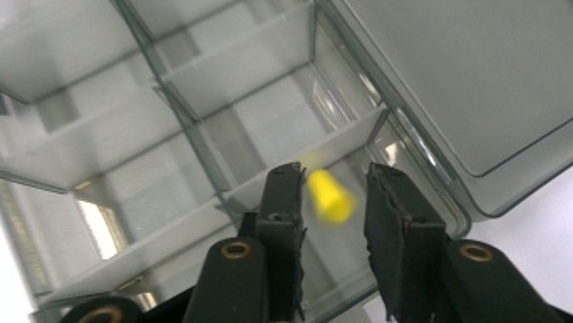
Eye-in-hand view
How much is the distance from the hinged lid at (x=481, y=66) to the small yellow plug at (x=329, y=196), in meters?
Approximately 0.102 meters
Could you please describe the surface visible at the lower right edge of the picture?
A plain white surface
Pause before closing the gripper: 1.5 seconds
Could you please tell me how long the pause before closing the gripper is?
The pause before closing the gripper is 1.5 seconds.
Guess how far point (x=513, y=82) is from the lens. (Unit: meters)
Approximately 0.164 meters
Guess how far the small yellow plug at (x=329, y=196) is from the lens. (Unit: meters)
Approximately 0.129 meters
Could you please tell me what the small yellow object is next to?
The small yellow object is next to the black gripper fingers, appearing between them.
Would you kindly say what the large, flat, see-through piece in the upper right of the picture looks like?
It looks like the open lid of a clear plastic container.
